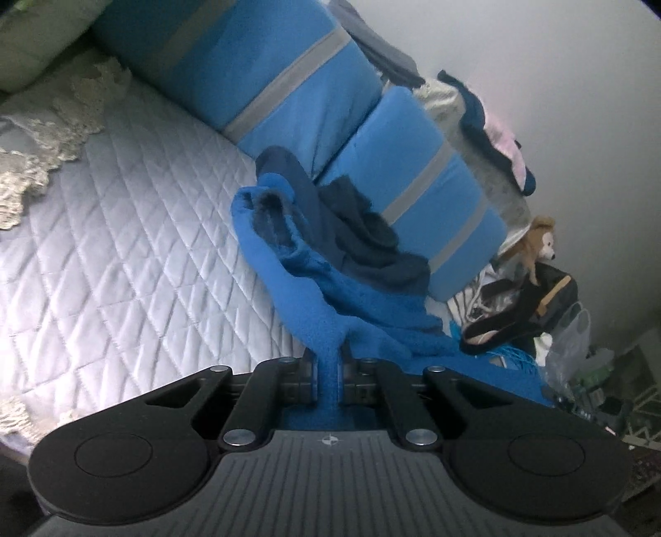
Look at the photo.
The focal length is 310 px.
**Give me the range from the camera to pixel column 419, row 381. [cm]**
9.2

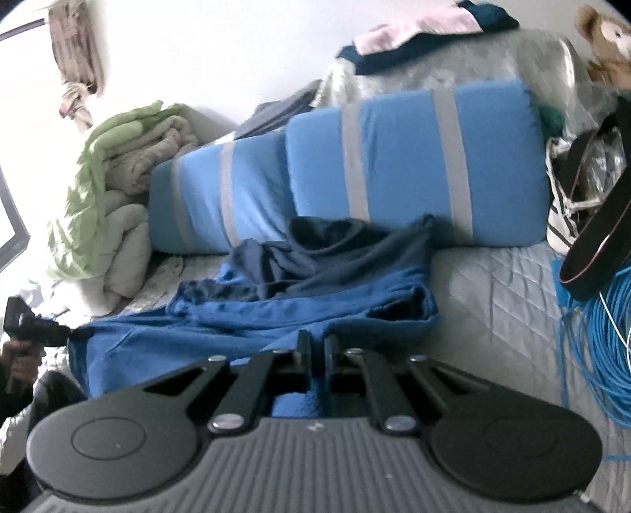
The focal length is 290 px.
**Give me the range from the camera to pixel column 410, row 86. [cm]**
55.4

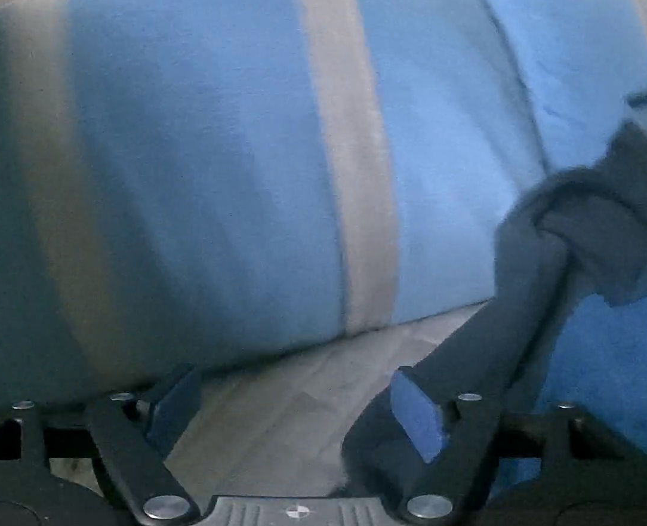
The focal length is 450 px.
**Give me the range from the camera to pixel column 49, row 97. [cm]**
24.2

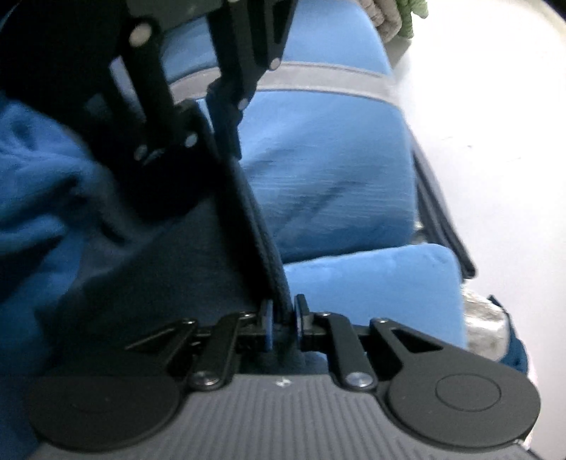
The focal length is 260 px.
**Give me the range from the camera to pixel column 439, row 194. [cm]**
33.3

